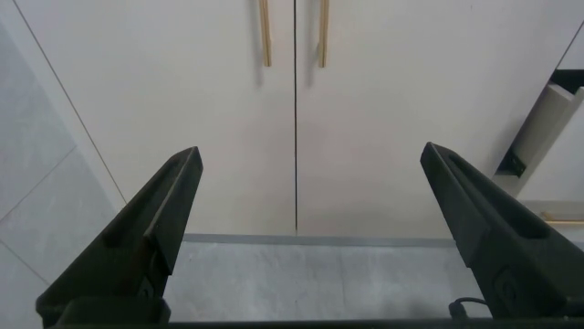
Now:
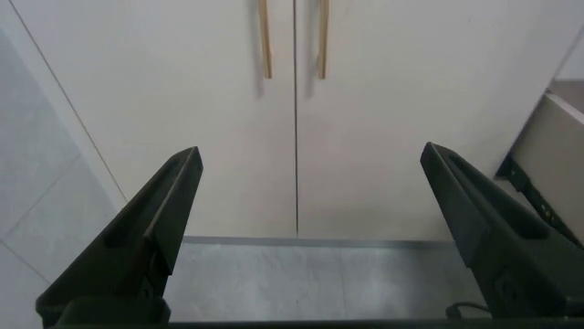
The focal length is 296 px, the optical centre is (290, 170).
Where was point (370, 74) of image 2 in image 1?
[371, 64]
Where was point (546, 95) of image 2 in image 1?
[548, 86]
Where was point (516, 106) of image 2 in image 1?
[518, 97]
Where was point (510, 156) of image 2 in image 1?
[511, 151]
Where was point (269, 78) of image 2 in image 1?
[268, 66]
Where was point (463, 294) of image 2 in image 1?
[466, 290]
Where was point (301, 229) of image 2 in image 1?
[300, 228]
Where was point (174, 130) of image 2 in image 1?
[172, 122]
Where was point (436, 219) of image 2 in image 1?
[437, 218]
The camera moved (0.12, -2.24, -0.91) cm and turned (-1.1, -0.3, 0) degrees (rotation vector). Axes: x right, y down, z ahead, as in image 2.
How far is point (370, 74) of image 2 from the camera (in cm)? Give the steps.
In image 1: (371, 64)
Lens distortion: small
Corrected for the turn = (371, 64) rotated by (1.1, 0.3, 0) degrees = (373, 57)
Disparity in y = 57 − 74 = -17 px
Pixels from centre = 57 − 170 = -113 px
Depth = (focal length × move down − pixels from centre × move ahead) ÷ disparity = (296 × (-2.24) − (-113) × (-0.91)) ÷ (-17) = (-663.04 − 102.83) ÷ (-17) = -765.87 ÷ (-17) = 45.1 cm
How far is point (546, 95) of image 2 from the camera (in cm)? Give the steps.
In image 1: (548, 86)
Lens distortion: too large to triangulate
Estimated depth ≈ 47.3 cm
